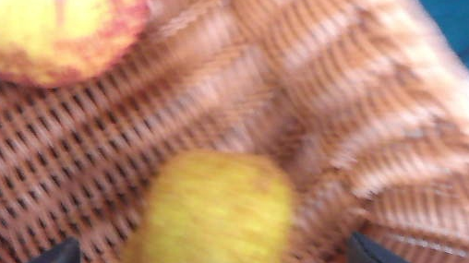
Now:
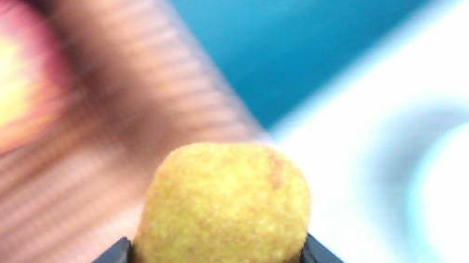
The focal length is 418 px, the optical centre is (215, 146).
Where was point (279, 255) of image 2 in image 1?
moved
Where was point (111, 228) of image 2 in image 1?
hidden
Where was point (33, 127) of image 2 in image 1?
[120, 47]
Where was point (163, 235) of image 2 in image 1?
moved
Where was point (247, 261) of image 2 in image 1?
moved
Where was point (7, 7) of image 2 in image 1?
out of view
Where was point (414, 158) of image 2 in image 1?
out of view
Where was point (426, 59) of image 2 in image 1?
out of view
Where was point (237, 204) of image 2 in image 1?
moved
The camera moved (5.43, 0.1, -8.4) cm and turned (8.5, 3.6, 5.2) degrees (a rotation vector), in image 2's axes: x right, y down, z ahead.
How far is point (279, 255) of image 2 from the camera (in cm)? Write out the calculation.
In image 1: it moved, so can't triangulate
Estimated depth ≈ 10.3 cm
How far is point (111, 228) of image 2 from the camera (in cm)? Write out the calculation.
In image 1: hidden, so can't triangulate
Estimated depth ≈ 24.8 cm
